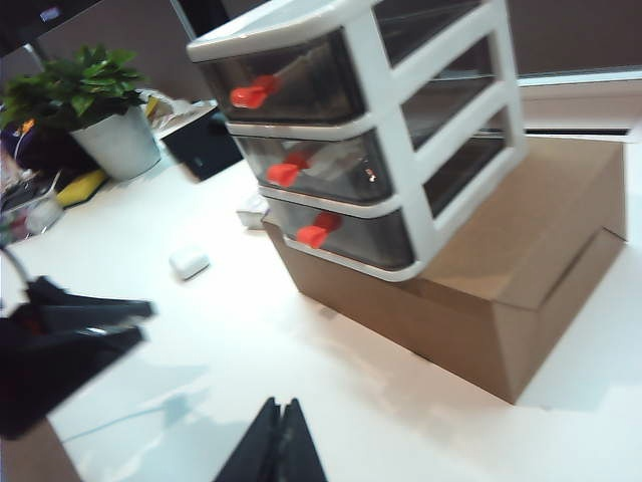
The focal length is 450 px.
How much is the distance from the earphone case at (x=189, y=261) to the point at (x=572, y=312) (meters)?
Answer: ~0.418 m
Using depth, how far is the point at (x=254, y=127) from the point at (x=567, y=241) (meters)?
Answer: ~0.212 m
Taking depth into account, what's the distance between the point at (x=606, y=47) and the point at (x=312, y=270) (meters)?
Answer: ~0.465 m
Do you think the point at (x=406, y=332) or the earphone case at (x=189, y=261) is closer to the camera?
Answer: the point at (x=406, y=332)
Which sits further from the lens, the point at (x=572, y=312) or the point at (x=606, y=47)?
Answer: the point at (x=606, y=47)
Compute the depth of the point at (x=567, y=241) in camera coordinates. Answer in meters.
Answer: ~0.291 m
The point at (x=254, y=127) — depth (meters)?
Answer: ~0.293 m
I'd like the distance from the camera to the point at (x=74, y=130). Answer in meters.
Answer: ~0.914 m
